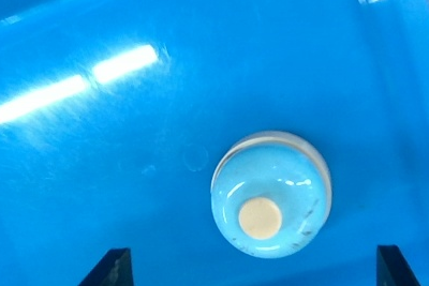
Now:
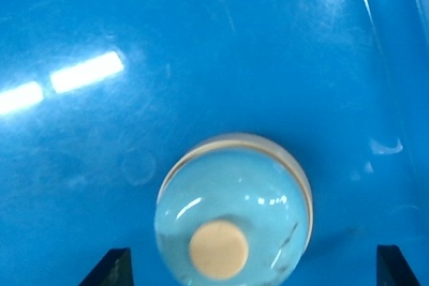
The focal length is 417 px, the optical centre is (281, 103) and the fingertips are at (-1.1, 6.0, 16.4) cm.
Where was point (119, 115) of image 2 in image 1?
[179, 117]
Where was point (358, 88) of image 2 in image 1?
[361, 85]
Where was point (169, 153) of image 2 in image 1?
[219, 147]
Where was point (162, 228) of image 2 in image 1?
[217, 203]
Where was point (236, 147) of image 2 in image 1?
[270, 142]
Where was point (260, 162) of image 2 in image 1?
[288, 153]
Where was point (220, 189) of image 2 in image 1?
[259, 174]
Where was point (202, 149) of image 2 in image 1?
[244, 144]
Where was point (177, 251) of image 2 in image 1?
[229, 219]
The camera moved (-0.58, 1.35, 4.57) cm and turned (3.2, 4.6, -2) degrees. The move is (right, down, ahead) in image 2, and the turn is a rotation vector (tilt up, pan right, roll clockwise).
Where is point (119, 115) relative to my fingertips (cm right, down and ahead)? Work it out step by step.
Same point in image 1: (179, 117)
Lens distortion: small
With the camera's turn undone = (179, 117) rotated by (-3.2, -4.6, 2) degrees = (141, 137)
Disparity in x = 141 − 119 = 22 px
Pixels from centre = 141 − 281 = -140 px
Depth = (focal length × move right − pixels from centre × move ahead) / disparity = (417 × (-0.58) − (-140) × 4.57) / 22 = (-241.86 − (-639.8)) / 22 = 397.94 / 22 = 18.1 cm
Right of the camera = (x − centre x) × depth / focal length = (119 − 281) × 18.1 / 417 = -7.0 cm
Down from the camera = (y − centre y) × depth / focal length = (115 − 103) × 18.1 / 417 = 0.5 cm
Offset = (right, down, depth) − fingertips = (-7.0, 0.5, 18.1) − (-1.1, 6.0, 16.4) = (-5.9, -5.5, 1.7) cm
Is that point where the fingertips would close? no
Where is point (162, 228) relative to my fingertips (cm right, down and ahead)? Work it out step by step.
Same point in image 1: (217, 203)
Lens distortion: small
With the camera's turn undone = (217, 203) rotated by (-3.2, -4.6, 2) degrees = (177, 227)
Disparity in x = 177 − 162 = 15 px
Pixels from centre = 177 − 281 = -104 px
Depth = (focal length × move right − pixels from centre × move ahead) / disparity = (417 × (-0.58) − (-104) × 4.57) / 15 = (-241.86 − (-475.28)) / 15 = 233.42 / 15 = 15.6 cm
Right of the camera = (x − centre x) × depth / focal length = (162 − 281) × 15.6 / 417 = -4.5 cm
Down from the camera = (y − centre y) × depth / focal length = (228 − 103) × 15.6 / 417 = 4.7 cm
Offset = (right, down, depth) − fingertips = (-4.5, 4.7, 15.6) − (-1.1, 6.0, 16.4) = (-3.4, -1.3, -0.8) cm
Is that point where the fingertips would close? maybe
